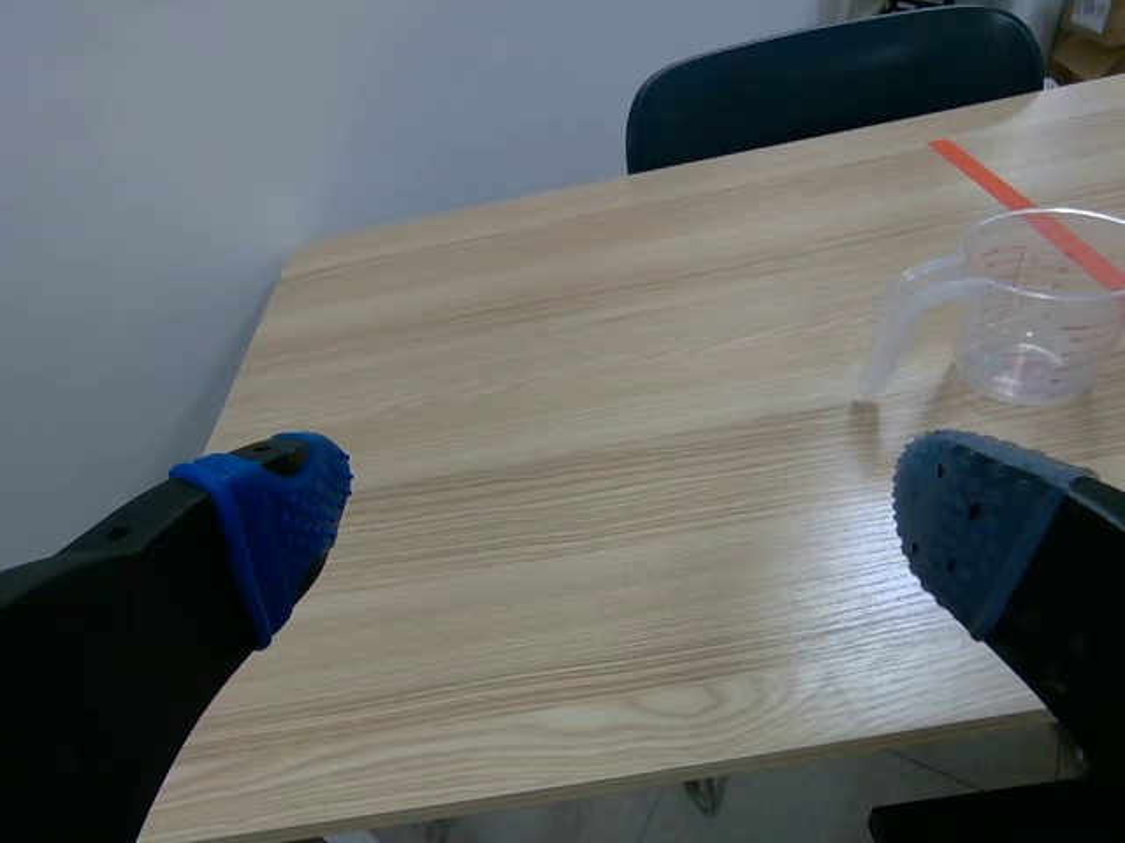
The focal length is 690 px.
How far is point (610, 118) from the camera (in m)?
1.160
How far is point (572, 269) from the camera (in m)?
0.601
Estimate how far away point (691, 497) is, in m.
0.398
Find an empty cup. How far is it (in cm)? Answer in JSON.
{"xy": [1029, 308], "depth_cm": 35.0}
